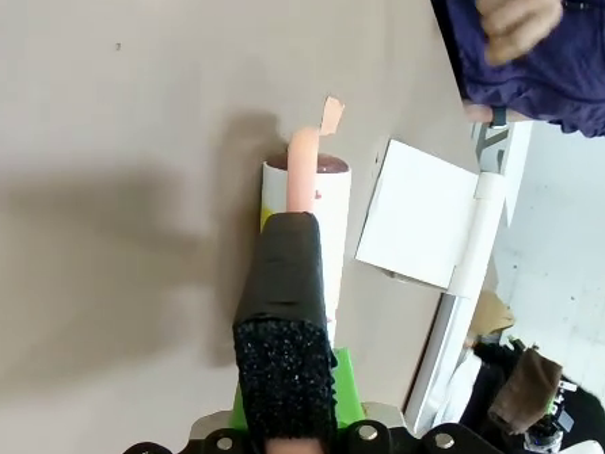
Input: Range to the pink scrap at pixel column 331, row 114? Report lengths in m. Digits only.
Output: 0.296
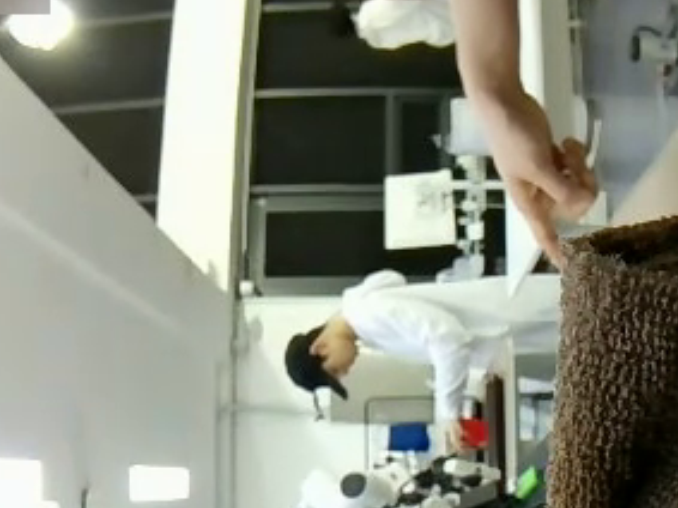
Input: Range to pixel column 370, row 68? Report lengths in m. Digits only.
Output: 5.996
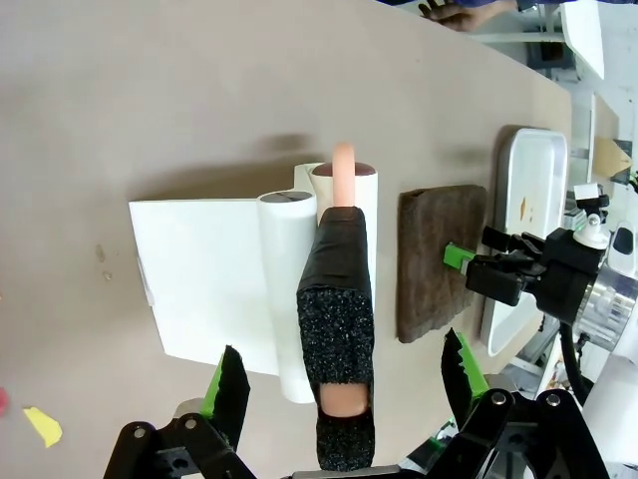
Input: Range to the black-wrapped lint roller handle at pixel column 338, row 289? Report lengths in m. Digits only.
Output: 0.091
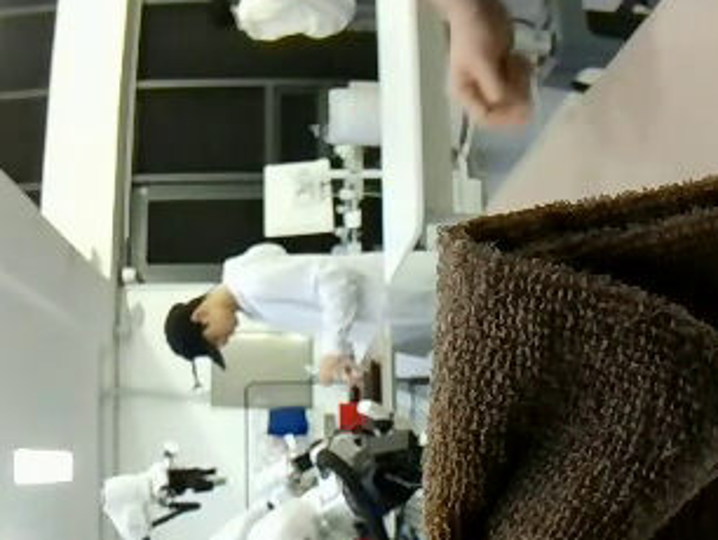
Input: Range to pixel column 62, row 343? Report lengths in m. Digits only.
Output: 4.675
